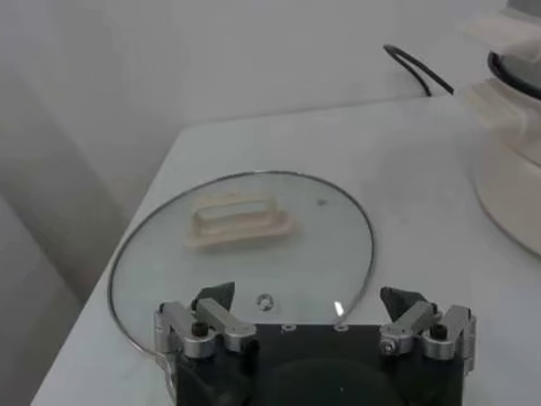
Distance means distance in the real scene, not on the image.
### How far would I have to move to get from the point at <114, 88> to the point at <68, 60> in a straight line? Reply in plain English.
The distance from the point at <114, 88> to the point at <68, 60> is 7.8 centimetres.

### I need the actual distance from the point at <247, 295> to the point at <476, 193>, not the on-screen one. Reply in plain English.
The point at <476, 193> lies at a distance from the point at <247, 295> of about 29.0 centimetres.

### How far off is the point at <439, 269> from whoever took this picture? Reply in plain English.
The distance between the camera and the point at <439, 269> comes out to 33.6 centimetres.

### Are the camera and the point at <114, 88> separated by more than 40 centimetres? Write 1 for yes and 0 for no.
1

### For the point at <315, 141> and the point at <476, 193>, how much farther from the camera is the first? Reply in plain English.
The point at <315, 141> is farther from the camera than the point at <476, 193> by 15.5 centimetres.

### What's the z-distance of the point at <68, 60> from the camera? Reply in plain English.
Seen from the camera, the point at <68, 60> lies at a depth of 61.8 centimetres.

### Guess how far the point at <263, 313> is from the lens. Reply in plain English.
From where the picture was taken, the point at <263, 313> is about 32.2 centimetres away.

